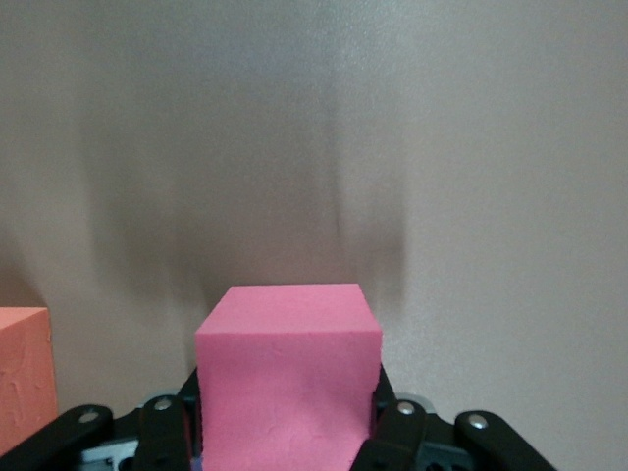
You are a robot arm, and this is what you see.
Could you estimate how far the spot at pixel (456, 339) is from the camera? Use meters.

0.181 meters.

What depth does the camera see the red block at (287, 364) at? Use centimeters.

12.0 centimeters.

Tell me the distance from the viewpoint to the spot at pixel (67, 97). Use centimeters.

16.8 centimeters.

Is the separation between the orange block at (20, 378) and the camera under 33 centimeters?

Yes.

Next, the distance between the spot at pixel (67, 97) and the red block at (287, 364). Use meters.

0.153 meters.

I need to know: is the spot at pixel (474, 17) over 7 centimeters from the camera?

Yes.

